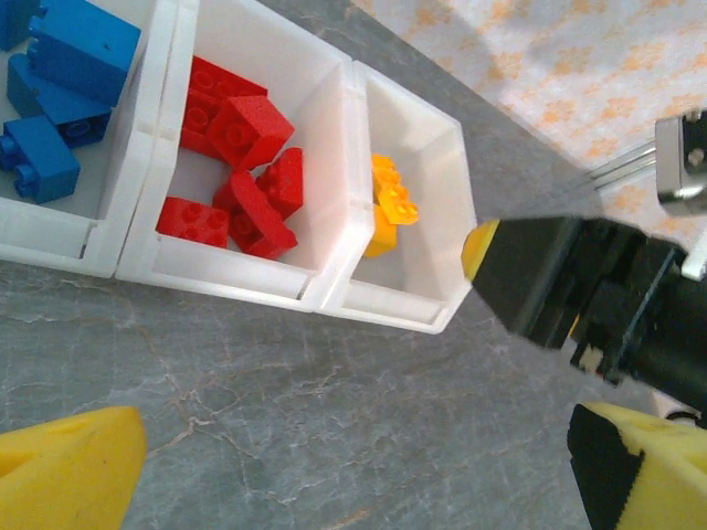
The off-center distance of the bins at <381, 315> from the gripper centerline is two centimetres to the right.
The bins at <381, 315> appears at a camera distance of thirty-one centimetres.
